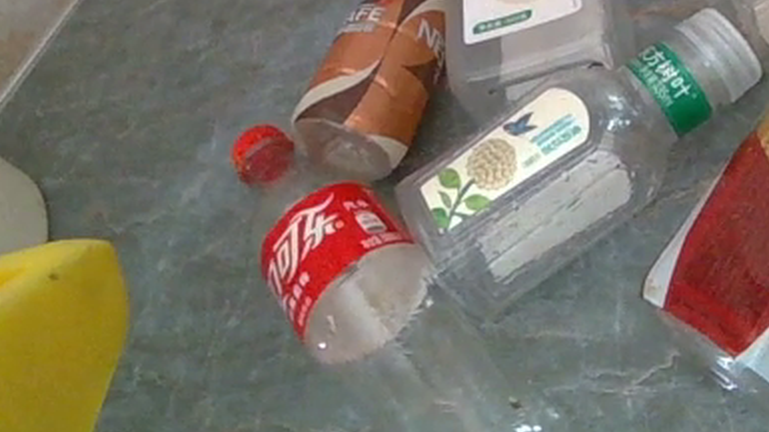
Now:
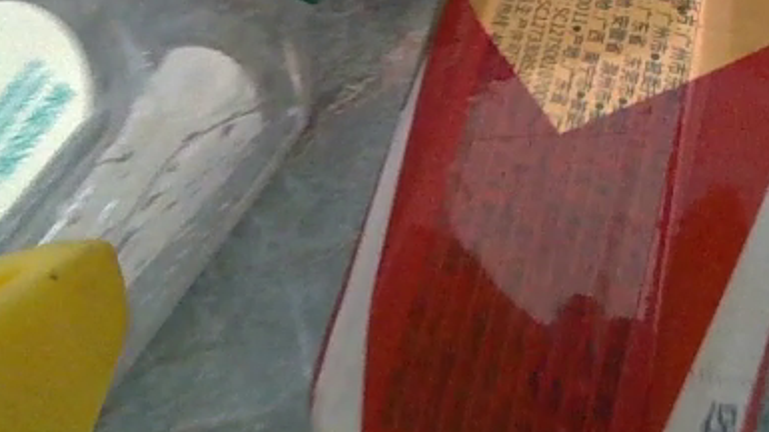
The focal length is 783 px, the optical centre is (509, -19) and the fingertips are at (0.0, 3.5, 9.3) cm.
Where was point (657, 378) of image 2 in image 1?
out of view
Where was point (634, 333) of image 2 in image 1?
out of view
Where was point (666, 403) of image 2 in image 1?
out of view
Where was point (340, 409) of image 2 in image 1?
[665, 270]
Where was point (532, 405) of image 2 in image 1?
[744, 280]
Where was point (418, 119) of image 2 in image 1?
[725, 173]
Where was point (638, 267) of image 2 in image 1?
out of view
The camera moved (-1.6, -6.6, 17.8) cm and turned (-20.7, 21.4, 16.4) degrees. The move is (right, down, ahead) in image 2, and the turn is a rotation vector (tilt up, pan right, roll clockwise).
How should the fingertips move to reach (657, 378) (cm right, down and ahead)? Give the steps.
In image 1: out of view, so can't triangulate
Depth by eye ≈ 9.6 cm
Right of the camera = (x − centre x) × depth ÷ focal length = (657 − 509) × 9.6 ÷ 783 = 1.8 cm
Down from the camera = (y − centre y) × depth ÷ focal length = (378 − (-19)) × 9.6 ÷ 783 = 4.9 cm
From the fingertips = (right, down, depth) − fingertips = (1.8, 4.9, 9.6) − (0.0, 3.5, 9.3) = (1.8, 1.4, 0.3) cm
If I closed now, would that point be between the fingertips? maybe
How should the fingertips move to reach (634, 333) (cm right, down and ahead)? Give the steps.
In image 1: out of view, so can't triangulate
Depth by eye ≈ 9.8 cm
Right of the camera = (x − centre x) × depth ÷ focal length = (634 − 509) × 9.8 ÷ 783 = 1.6 cm
Down from the camera = (y − centre y) × depth ÷ focal length = (333 − (-19)) × 9.8 ÷ 783 = 4.4 cm
From the fingertips = (right, down, depth) − fingertips = (1.6, 4.4, 9.8) − (0.0, 3.5, 9.3) = (1.6, 0.9, 0.5) cm
If I closed now, would that point be between the fingertips? maybe
